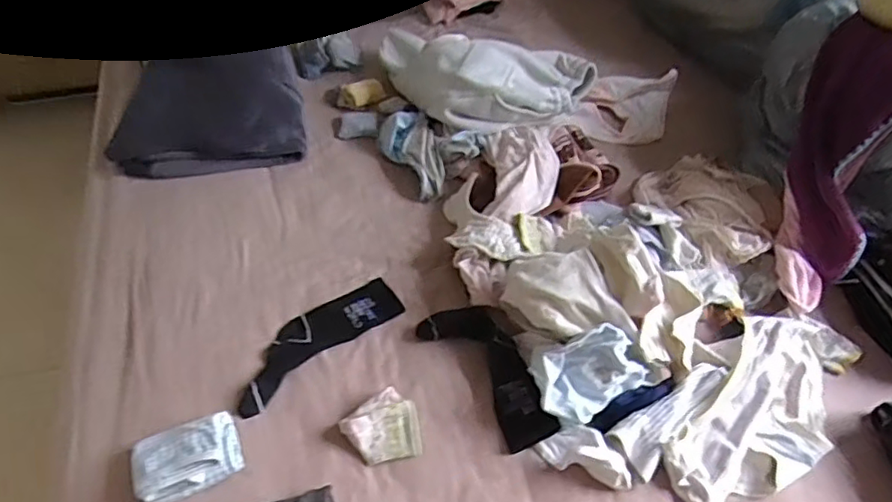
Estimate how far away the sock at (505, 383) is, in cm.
86.2
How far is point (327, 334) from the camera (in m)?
0.903
